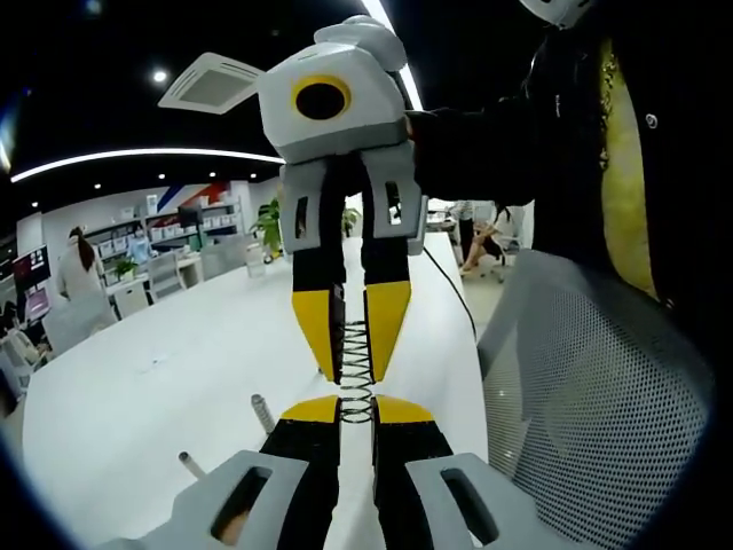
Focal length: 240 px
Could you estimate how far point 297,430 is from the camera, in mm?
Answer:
about 73 mm
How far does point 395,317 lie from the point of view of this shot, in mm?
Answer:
about 107 mm
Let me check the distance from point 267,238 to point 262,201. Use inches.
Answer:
about 251 in
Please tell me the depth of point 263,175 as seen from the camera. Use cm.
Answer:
about 612 cm
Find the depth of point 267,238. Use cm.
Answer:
about 87 cm
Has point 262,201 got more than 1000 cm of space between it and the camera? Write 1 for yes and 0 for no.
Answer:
0
